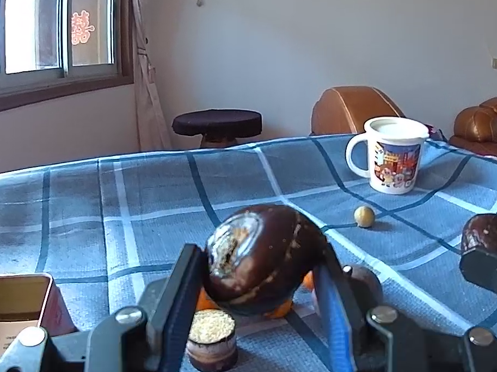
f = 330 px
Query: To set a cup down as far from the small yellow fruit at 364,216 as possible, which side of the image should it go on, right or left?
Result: left
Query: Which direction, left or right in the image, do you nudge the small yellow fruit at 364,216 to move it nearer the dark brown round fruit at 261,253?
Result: left
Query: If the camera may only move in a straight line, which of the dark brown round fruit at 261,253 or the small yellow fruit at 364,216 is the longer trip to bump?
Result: the small yellow fruit
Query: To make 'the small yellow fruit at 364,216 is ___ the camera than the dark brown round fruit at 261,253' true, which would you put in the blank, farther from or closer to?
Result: farther from
